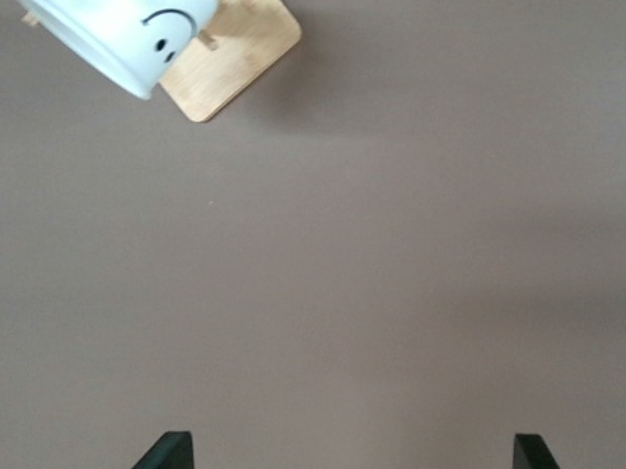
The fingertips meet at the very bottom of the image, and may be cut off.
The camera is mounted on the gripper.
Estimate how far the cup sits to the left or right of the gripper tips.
left by 146 mm
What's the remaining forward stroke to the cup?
177 mm
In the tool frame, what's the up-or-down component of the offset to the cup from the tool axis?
up by 186 mm
